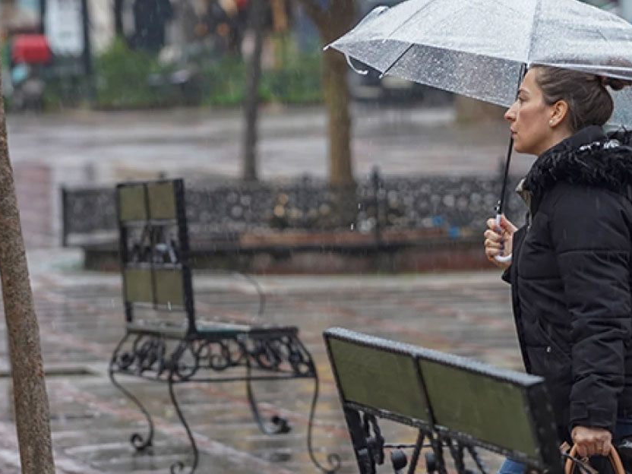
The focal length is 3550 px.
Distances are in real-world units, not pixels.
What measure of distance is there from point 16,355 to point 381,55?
1564 millimetres

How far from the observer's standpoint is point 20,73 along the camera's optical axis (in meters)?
76.3

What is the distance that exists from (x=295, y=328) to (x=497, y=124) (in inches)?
1990

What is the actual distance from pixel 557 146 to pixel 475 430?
1196 mm

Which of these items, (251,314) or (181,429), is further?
(251,314)

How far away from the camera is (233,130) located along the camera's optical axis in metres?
65.5

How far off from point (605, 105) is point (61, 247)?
2847cm

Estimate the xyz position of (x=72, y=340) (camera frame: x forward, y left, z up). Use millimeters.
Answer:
(24040, 1649, -702)

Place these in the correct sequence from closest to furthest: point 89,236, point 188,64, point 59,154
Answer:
point 89,236 < point 59,154 < point 188,64

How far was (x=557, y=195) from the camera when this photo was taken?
8462 millimetres

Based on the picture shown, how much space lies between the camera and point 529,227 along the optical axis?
342 inches

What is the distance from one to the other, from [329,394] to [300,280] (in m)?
12.5

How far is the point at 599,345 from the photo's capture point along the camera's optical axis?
321 inches

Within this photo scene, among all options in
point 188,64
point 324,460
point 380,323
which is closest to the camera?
point 324,460

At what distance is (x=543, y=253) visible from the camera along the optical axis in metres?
8.52

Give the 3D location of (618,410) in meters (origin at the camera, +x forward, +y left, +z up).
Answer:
(8.54, -0.73, -0.42)

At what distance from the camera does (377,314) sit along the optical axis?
1039 inches

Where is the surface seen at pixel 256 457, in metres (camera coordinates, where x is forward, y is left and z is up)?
(15.67, 0.26, -0.98)

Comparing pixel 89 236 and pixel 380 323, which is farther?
pixel 89 236

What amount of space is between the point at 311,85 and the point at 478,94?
215 ft

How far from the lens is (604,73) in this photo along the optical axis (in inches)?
355

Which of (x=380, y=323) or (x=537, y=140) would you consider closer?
(x=537, y=140)

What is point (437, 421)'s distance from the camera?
25.7 ft
